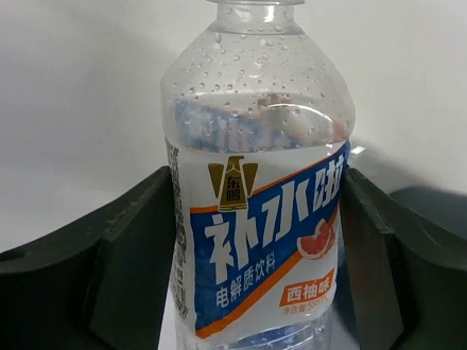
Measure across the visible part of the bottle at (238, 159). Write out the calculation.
Real size ~ 5.5 cm
Opposite edges: (169, 159), (347, 159)
Size in pixels = 347 - 169 = 178 px
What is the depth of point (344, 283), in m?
0.336
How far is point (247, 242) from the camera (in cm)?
12.2
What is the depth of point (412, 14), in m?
0.365
